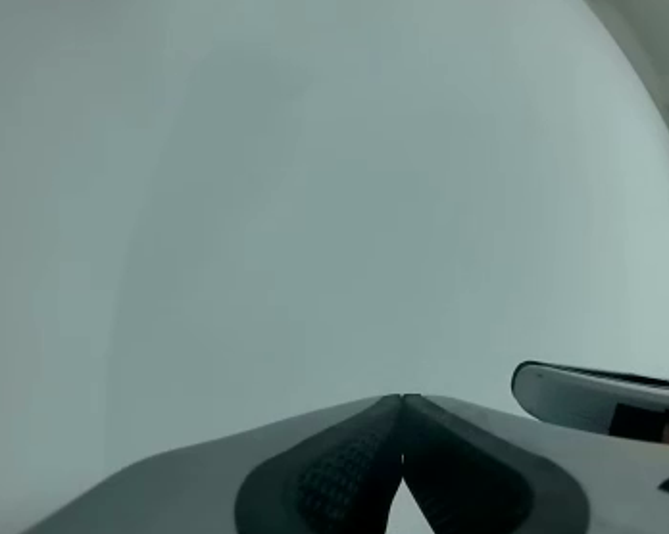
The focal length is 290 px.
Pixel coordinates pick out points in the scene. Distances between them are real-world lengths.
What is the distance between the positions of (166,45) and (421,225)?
45.8 cm

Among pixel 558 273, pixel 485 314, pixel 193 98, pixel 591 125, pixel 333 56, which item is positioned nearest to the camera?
pixel 193 98

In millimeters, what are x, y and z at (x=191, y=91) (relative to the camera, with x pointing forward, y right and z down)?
(343, -198, -227)

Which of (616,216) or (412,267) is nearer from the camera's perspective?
(412,267)

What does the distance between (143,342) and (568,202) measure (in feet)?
2.794

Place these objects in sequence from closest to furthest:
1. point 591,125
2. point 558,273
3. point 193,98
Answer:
point 193,98 < point 558,273 < point 591,125

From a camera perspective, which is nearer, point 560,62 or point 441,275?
point 441,275

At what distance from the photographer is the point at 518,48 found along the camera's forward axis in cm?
51.8

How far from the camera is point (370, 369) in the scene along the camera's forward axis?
0.404 m

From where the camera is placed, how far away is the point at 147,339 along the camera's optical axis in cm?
33.1

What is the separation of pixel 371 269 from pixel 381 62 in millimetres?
345

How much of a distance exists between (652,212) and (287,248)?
4.830 ft

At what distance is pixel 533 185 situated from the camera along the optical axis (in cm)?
50.7

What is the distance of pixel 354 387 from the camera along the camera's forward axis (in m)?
0.397

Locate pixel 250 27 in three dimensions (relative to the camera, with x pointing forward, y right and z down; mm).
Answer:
(359, -141, -349)

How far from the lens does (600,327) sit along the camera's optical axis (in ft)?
1.925

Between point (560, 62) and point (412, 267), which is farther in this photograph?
point (560, 62)

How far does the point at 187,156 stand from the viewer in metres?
0.345

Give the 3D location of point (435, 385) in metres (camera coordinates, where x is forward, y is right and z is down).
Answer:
(0.433, 0.158, 0.196)

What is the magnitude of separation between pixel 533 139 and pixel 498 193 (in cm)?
20.2

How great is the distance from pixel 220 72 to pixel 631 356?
4.491ft

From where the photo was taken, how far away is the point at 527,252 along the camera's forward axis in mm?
496

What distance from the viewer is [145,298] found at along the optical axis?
0.332 meters
